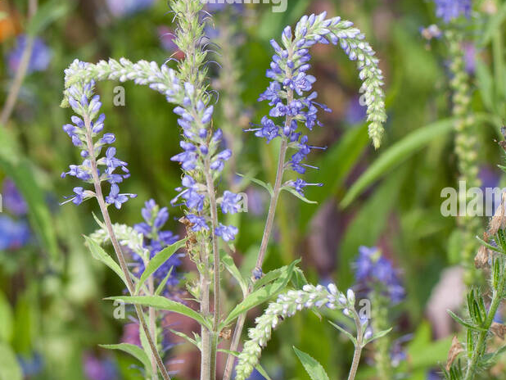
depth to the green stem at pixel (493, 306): 63.4 cm.
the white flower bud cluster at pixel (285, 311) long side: 4.9 cm.
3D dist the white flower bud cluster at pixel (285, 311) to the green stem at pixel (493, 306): 8.1 cm.
